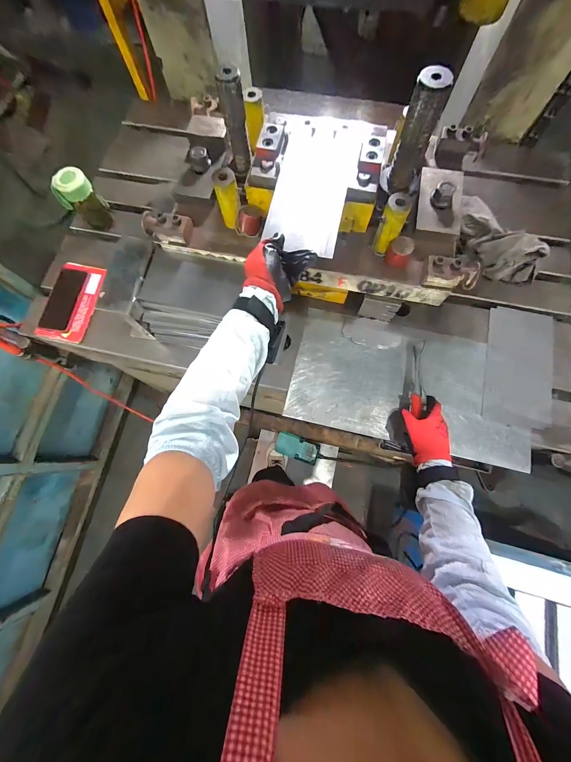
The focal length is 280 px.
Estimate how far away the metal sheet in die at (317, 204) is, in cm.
48.2
